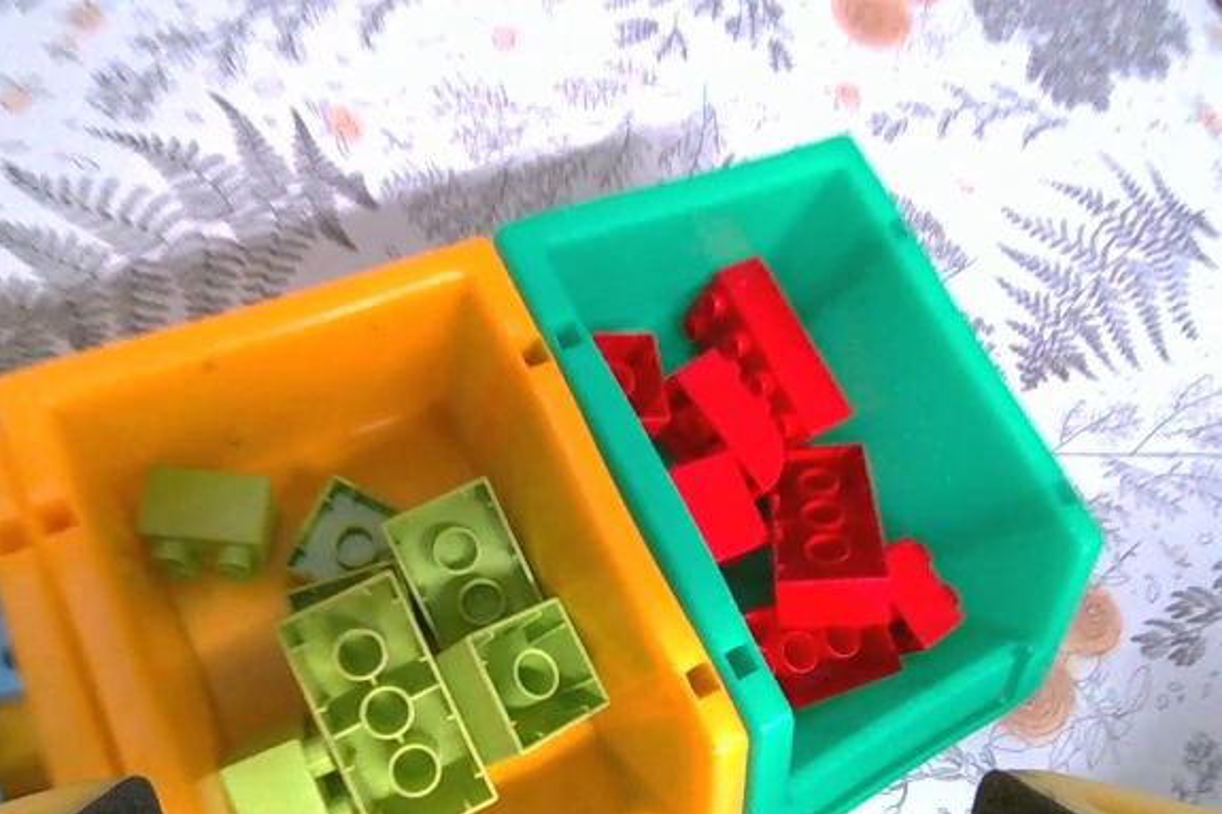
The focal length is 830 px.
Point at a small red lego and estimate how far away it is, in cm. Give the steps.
Position in the image: (630, 351)
Edge pixels: (620, 333), (668, 415)
Span in pixels = √((668 - 620)² + (415 - 333)²) = 95 px
Real span ≈ 3.2 cm
Distance = focal length × real span / span in pixels = 830 × 3.2 / 95 = 28.0 cm
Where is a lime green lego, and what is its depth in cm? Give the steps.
Position in the image: (205, 519)
Edge pixels: (138, 517), (273, 532)
Span in pixels = √((273 - 138)² + (532 - 517)²) = 136 px
Real span ≈ 3.4 cm
Distance = focal length × real span / span in pixels = 830 × 3.4 / 136 = 20.8 cm
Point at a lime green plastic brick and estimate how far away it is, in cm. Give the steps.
Position in the image: (521, 679)
Edge pixels: (461, 711), (583, 650)
Span in pixels = √((583 - 461)² + (711 - 650)²) = 136 px
Real span ≈ 3.6 cm
Distance = focal length × real span / span in pixels = 830 × 3.6 / 136 = 22.0 cm
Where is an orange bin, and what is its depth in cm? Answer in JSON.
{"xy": [406, 381], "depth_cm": 24.1}
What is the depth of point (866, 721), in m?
0.233
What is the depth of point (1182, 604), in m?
0.323
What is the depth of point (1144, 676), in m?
0.309
